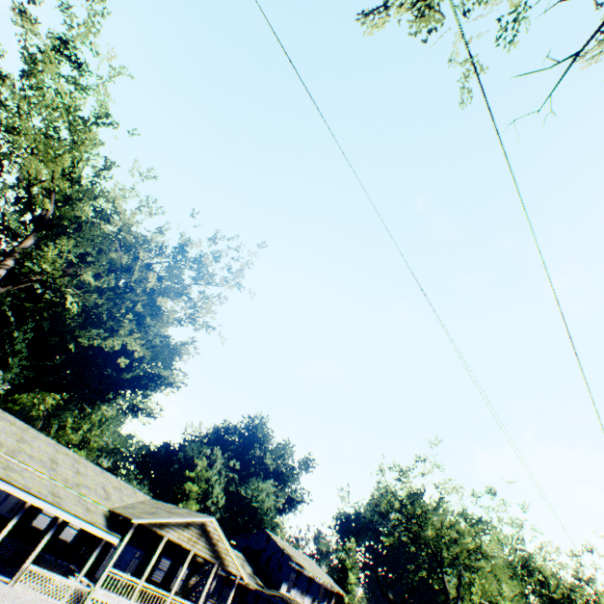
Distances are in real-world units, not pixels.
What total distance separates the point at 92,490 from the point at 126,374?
100 feet

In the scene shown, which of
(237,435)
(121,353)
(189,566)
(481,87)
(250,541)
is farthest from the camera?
(237,435)

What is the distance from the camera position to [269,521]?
51824 millimetres

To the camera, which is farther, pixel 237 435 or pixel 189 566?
pixel 237 435

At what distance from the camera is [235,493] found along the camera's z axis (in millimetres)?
54771

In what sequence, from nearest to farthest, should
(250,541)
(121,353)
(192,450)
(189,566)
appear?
(189,566) → (250,541) → (121,353) → (192,450)

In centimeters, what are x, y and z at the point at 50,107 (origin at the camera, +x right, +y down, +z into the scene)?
(-1081, -836, 1327)

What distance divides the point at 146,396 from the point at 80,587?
126 feet

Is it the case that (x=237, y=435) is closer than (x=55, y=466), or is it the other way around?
(x=55, y=466)

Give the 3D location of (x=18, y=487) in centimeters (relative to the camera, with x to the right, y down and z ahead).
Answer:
(-1520, 999, 1658)

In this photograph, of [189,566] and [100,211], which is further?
[189,566]

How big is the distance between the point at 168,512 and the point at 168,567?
239 inches

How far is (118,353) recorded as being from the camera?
2008 inches

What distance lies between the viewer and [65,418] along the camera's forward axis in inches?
2142

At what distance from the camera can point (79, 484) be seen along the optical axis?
22.3 m

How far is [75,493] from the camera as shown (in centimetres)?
2151

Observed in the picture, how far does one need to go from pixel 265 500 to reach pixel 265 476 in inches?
388

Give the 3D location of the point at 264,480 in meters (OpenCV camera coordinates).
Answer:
(-6.79, 32.30, 55.85)

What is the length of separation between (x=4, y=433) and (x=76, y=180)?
60.2ft

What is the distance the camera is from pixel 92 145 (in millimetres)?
14559

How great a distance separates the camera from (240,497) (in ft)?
171

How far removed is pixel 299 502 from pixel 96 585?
44.9 metres

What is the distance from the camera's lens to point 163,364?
52.6 m
